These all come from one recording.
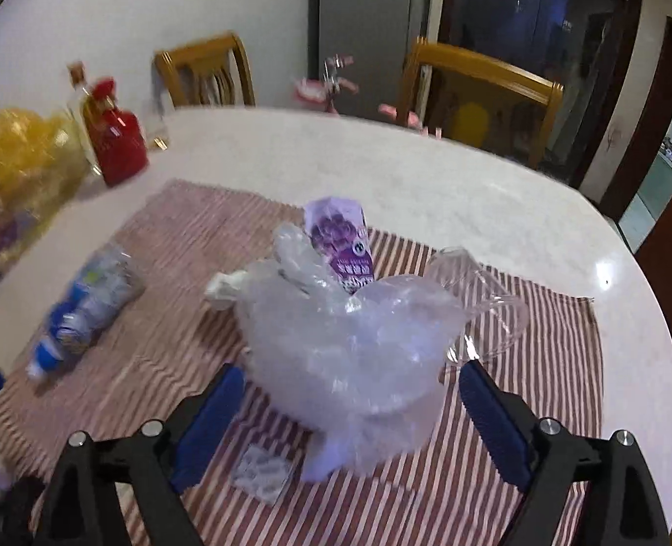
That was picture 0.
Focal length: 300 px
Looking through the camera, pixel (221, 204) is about 358 millimetres away.
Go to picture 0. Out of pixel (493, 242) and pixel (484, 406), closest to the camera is pixel (484, 406).
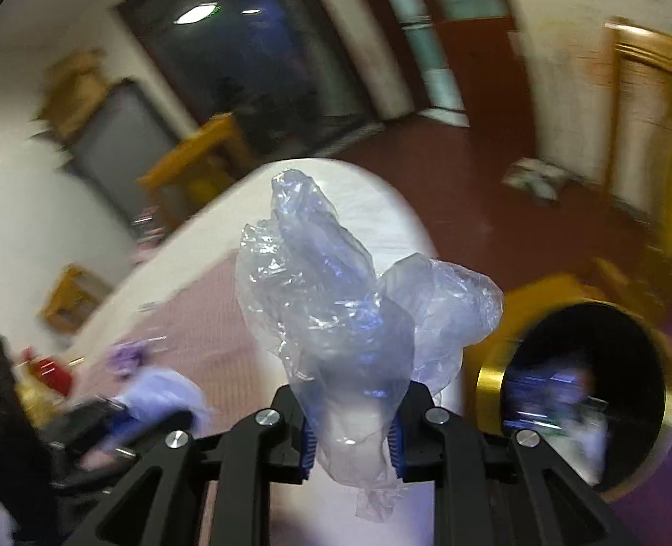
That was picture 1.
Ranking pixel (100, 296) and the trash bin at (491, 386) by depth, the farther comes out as pixel (100, 296).
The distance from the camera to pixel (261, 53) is 2046 millimetres.
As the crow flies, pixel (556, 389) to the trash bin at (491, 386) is 112 millimetres.
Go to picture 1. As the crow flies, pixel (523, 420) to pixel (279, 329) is 367 millimetres.
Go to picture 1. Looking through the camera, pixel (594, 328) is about 272 millimetres away.
